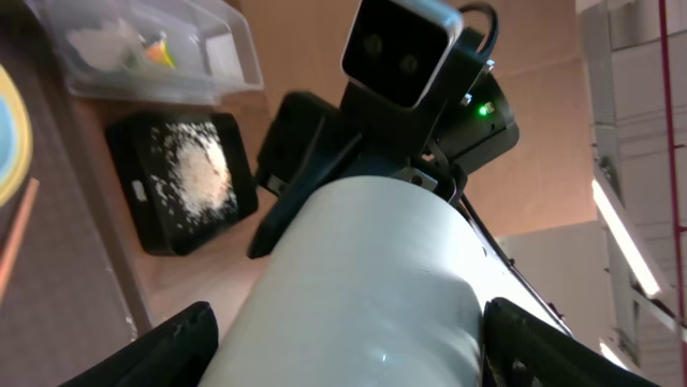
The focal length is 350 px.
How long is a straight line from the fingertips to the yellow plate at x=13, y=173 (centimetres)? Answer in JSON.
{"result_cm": 31.0}
